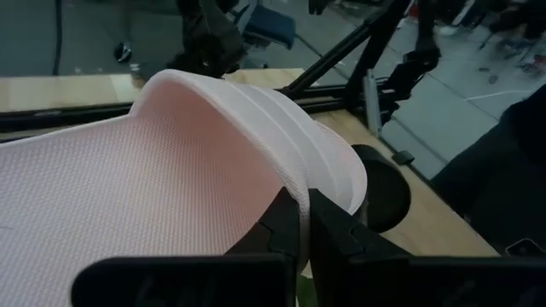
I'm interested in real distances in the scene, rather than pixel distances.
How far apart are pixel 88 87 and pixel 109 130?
39.8cm

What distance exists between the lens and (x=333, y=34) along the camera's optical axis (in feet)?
11.414

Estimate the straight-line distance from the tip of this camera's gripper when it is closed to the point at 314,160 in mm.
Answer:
20

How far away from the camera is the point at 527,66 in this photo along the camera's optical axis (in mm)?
4448

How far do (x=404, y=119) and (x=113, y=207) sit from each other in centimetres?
270.7

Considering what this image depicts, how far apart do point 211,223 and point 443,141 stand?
2.723 metres

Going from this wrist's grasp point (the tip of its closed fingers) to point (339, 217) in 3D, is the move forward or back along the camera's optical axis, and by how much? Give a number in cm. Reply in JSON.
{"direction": "back", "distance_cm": 3.1}

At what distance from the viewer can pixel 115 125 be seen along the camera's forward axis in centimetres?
15.2

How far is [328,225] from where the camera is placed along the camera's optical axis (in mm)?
74

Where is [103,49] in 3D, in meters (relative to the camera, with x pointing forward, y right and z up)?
(2.034, -1.274, 0.792)

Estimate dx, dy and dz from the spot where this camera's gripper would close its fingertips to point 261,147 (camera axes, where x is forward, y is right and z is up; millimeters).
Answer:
(-11, -15, 22)

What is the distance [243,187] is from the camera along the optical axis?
0.500ft

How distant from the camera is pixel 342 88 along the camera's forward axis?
2.193ft

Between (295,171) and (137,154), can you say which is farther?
(137,154)

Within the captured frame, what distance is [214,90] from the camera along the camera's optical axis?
0.116 metres

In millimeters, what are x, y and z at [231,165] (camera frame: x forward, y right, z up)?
(157, -24, -5)

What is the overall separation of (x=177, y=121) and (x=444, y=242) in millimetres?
465

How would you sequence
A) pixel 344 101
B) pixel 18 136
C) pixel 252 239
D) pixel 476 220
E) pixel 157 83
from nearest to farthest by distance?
pixel 252 239
pixel 157 83
pixel 18 136
pixel 476 220
pixel 344 101

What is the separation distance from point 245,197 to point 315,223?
0.074 meters

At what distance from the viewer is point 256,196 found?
0.479 feet

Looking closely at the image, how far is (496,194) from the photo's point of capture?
520 mm

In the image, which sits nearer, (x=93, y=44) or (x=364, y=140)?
(x=364, y=140)

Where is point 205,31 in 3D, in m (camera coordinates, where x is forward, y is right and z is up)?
(0.360, -0.091, 0.164)

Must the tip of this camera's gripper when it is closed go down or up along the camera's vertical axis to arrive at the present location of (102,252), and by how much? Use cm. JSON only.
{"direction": "down", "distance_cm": 2.9}

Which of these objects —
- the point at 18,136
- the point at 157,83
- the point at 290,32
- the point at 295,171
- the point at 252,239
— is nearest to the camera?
the point at 252,239

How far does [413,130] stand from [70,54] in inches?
107.22

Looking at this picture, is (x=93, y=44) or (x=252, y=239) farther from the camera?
(x=93, y=44)
